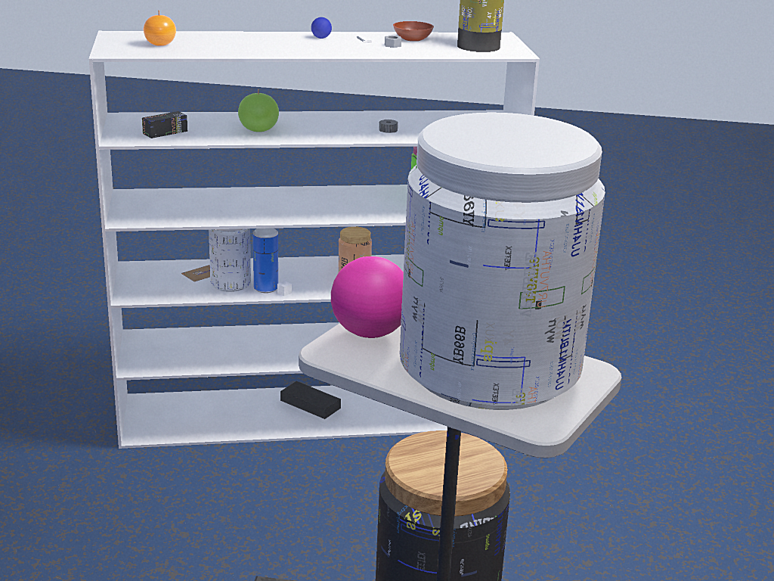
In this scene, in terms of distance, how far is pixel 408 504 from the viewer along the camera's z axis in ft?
2.32

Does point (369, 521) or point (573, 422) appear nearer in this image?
point (573, 422)

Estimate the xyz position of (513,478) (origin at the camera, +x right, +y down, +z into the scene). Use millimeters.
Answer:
(273, 405, 2465)

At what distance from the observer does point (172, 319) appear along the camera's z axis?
3070 mm

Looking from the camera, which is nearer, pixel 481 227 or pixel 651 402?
pixel 481 227

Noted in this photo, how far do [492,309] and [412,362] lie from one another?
5.4 cm

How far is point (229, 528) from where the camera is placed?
2274mm

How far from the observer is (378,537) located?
2.454ft

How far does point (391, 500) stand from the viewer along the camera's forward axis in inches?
28.36

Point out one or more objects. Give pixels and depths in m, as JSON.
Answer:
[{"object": "jar", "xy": [500, 258], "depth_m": 0.468}]

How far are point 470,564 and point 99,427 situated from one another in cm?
199.8

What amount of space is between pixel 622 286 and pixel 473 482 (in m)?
2.73

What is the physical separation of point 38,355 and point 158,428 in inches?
18.98

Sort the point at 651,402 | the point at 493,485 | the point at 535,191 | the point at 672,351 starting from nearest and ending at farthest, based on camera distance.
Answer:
the point at 535,191
the point at 493,485
the point at 651,402
the point at 672,351

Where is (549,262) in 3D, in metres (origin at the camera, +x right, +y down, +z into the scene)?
(0.067, -0.011, 0.472)

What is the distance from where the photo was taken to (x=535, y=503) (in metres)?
2.39

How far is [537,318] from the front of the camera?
48.2 cm

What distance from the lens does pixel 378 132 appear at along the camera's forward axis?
92.87 inches
